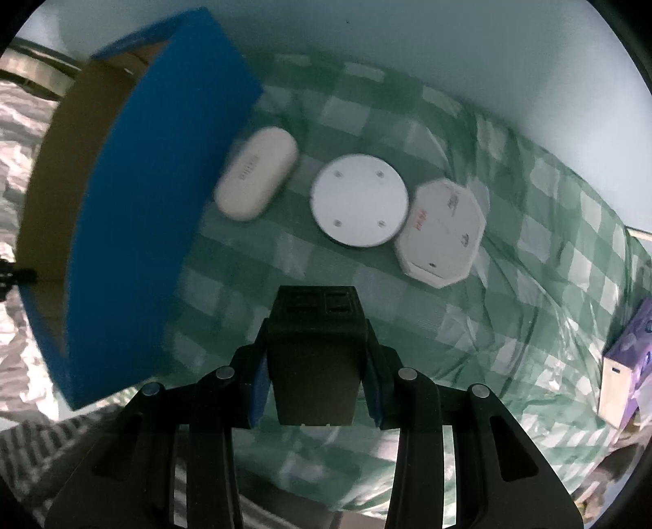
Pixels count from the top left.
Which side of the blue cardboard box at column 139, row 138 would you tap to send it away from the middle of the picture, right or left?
right
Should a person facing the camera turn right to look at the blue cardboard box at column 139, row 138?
yes
